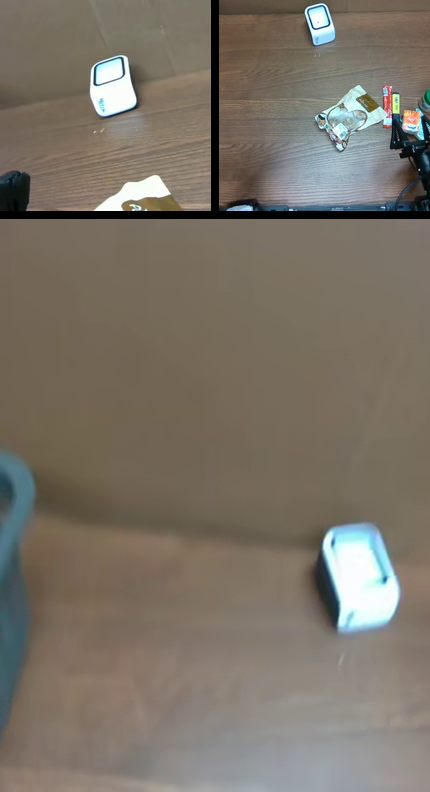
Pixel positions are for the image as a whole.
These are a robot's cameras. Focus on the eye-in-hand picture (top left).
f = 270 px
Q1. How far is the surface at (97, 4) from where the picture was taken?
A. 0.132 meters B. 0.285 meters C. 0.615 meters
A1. C.

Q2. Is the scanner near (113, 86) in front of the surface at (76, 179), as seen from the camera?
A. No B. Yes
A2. A.

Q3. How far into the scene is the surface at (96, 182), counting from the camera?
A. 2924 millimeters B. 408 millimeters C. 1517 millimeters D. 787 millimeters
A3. B.

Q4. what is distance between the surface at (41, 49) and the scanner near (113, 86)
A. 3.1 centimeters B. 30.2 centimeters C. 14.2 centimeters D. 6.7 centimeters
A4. B.

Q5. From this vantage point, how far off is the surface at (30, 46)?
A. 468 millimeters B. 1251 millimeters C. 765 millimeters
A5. C.

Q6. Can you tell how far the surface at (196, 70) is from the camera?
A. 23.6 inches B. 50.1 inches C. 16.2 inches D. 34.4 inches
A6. A.

